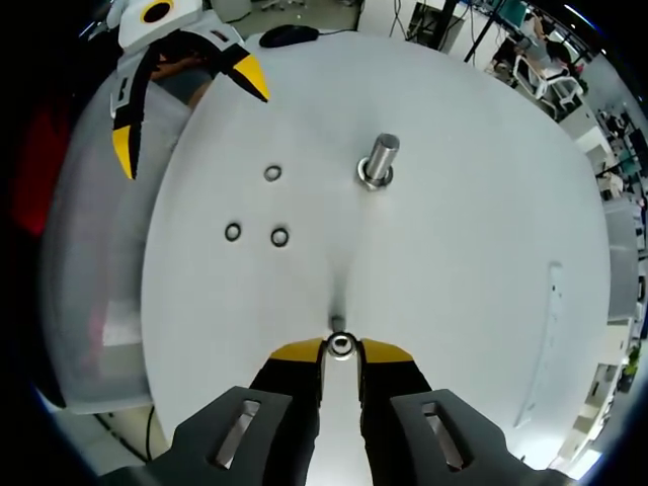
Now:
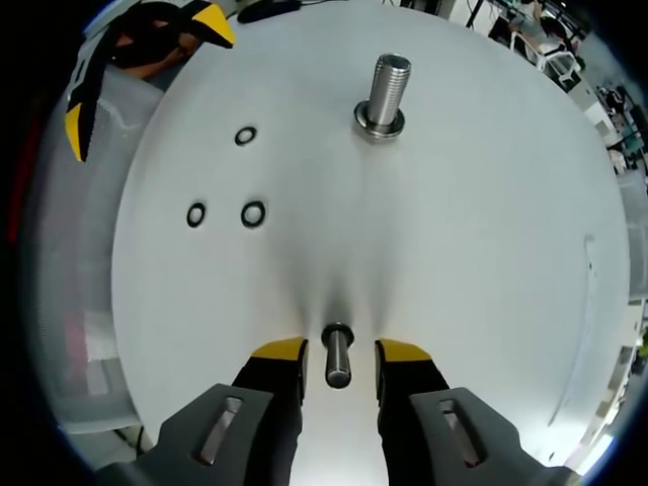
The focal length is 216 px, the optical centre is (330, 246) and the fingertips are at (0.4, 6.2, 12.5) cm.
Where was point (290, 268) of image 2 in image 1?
[306, 284]
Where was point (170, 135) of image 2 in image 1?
[203, 157]
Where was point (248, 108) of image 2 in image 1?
[275, 148]
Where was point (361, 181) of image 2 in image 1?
[359, 220]
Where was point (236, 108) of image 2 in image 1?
[263, 146]
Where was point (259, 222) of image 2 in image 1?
[284, 243]
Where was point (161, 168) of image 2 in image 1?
[197, 187]
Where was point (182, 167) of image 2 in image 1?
[218, 190]
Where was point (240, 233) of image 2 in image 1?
[268, 251]
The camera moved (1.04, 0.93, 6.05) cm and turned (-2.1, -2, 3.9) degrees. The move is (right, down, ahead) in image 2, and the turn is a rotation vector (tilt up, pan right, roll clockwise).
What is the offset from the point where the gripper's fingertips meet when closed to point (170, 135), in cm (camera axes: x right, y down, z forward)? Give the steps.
In image 1: (203, 157)
Lens distortion: too large to triangulate
Depth by eye ≈ 15.3 cm
Right of the camera ≈ -16.5 cm
Down from the camera ≈ -11.4 cm
From the fingertips = (right, down, depth) - fingertips = (-16.5, -11.4, 15.3) - (0.4, 6.2, 12.5) = (-16.9, -17.6, 2.8) cm
Would the fingertips close on that exact spot? no
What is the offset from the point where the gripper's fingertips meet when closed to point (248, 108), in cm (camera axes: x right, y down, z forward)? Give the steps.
In image 1: (275, 148)
Lens distortion: too large to triangulate
Depth by eye ≈ 15.1 cm
Right of the camera ≈ -7.2 cm
Down from the camera ≈ -12.1 cm
From the fingertips = (right, down, depth) - fingertips = (-7.2, -12.1, 15.1) - (0.4, 6.2, 12.5) = (-7.6, -18.3, 2.6) cm
Would the fingertips close on that exact spot? no
